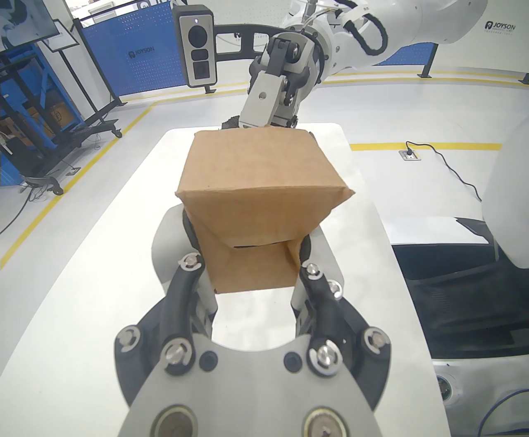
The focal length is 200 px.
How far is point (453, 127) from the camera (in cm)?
156.4
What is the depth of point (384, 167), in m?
1.356
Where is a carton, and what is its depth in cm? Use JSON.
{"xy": [256, 186], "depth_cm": 8.5}
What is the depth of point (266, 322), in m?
0.272
